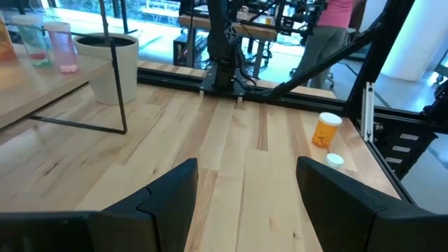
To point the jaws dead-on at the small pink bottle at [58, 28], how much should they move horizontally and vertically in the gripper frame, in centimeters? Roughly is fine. 22 left; 8 up
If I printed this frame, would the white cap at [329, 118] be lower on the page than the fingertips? no
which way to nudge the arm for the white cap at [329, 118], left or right right
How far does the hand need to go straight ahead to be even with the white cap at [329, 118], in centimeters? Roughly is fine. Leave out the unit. 35
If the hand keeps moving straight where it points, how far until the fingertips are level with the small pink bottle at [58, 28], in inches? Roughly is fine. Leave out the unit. 8
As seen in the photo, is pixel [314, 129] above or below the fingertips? above
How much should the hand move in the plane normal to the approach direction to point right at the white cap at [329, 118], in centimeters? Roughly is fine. 20 right; 9 down
